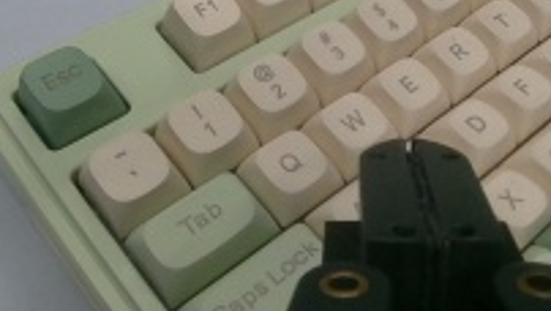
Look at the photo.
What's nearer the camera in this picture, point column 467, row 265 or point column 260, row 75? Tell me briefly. It looks like point column 467, row 265 is nearer.
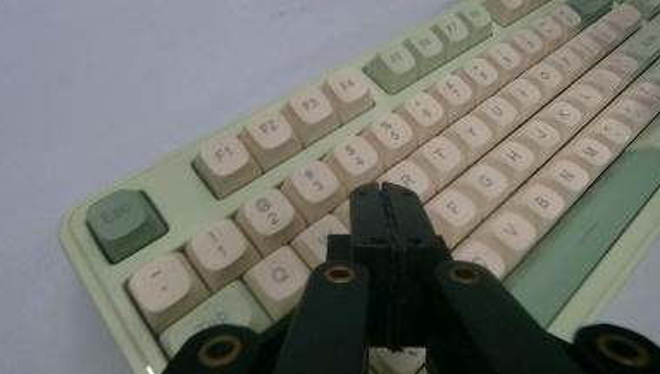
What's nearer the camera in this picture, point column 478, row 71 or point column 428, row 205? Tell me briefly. It looks like point column 428, row 205 is nearer.
